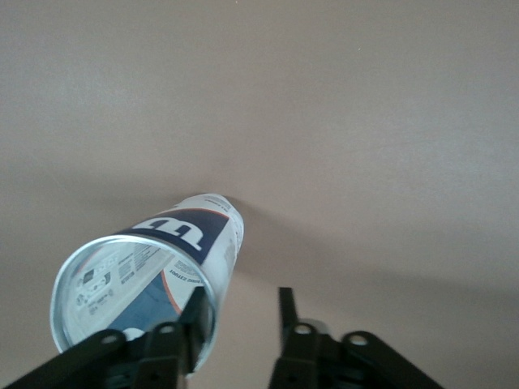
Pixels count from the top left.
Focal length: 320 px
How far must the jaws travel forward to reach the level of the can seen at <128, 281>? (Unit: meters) 0.043 meters or so.
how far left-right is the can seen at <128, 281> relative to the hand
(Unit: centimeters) Just about 7.8 centimeters to the left.
